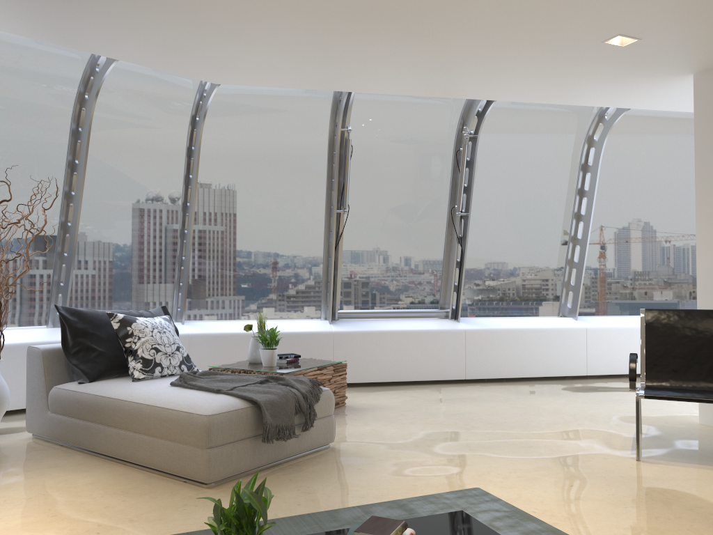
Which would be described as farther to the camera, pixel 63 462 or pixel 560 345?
pixel 560 345

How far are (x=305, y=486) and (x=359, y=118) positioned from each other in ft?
14.2

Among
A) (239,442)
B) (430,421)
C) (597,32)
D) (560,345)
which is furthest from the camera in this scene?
(560,345)

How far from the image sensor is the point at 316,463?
3.95m

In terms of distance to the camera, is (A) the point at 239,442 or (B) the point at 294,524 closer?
(B) the point at 294,524

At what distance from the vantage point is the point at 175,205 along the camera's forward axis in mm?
6631

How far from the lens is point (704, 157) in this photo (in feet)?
16.7

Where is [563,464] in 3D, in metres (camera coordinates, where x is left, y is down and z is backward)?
(-1.32, 1.25, -3.93)

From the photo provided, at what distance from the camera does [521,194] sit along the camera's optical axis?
24.3ft

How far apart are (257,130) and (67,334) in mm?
3041

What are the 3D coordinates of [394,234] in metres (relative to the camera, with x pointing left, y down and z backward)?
(-0.44, -0.39, -7.23)

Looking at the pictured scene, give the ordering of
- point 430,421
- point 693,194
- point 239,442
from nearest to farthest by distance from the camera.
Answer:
point 239,442 → point 430,421 → point 693,194

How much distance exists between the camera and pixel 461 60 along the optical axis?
485cm

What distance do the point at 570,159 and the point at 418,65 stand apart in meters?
3.22

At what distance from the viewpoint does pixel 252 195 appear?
22.4 ft

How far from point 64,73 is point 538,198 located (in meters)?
5.26

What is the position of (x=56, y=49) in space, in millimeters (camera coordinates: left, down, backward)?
(2542, -1851, -5237)

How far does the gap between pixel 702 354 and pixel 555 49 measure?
249 cm

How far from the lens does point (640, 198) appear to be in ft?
25.3

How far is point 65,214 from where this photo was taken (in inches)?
232

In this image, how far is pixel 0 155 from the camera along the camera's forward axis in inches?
213

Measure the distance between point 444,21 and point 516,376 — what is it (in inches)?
175
